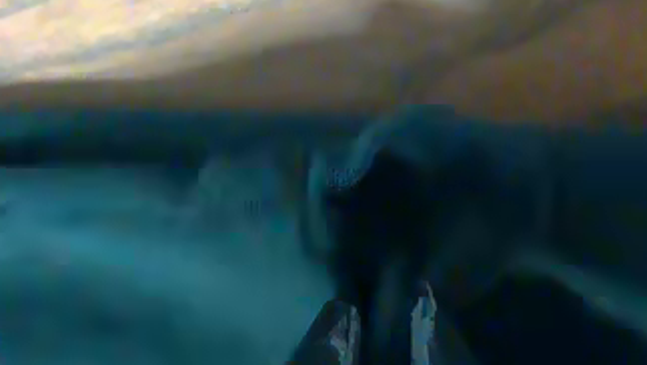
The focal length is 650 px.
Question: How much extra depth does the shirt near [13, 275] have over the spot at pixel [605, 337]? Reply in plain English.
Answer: The gap is 7.3cm.

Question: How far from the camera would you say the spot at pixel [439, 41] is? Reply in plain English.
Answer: Roughly 12.9cm.

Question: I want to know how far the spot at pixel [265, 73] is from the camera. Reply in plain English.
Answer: Its depth is about 14.9cm.

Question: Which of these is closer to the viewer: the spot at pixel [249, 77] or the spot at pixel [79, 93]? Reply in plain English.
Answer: That would be the spot at pixel [249, 77].

